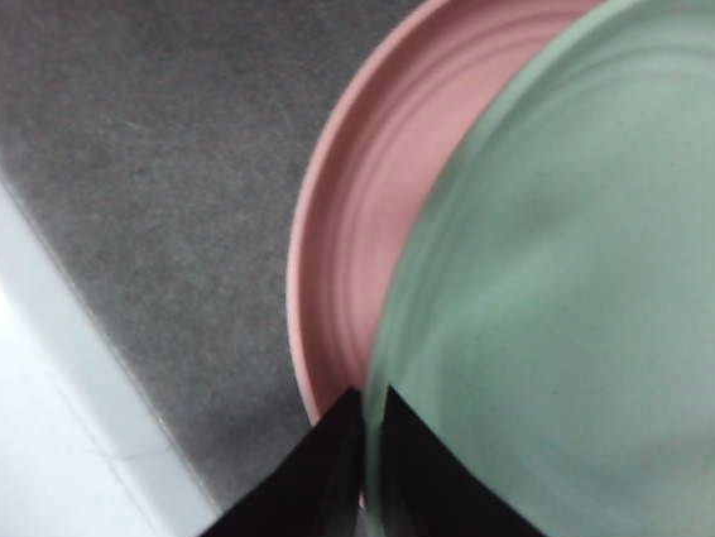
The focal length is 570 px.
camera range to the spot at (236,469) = 19 cm
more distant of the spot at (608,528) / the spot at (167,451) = The spot at (167,451)
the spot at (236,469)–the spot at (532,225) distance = 13 cm
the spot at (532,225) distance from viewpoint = 13 cm
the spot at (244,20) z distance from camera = 19 cm
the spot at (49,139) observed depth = 18 cm
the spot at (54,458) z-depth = 19 cm
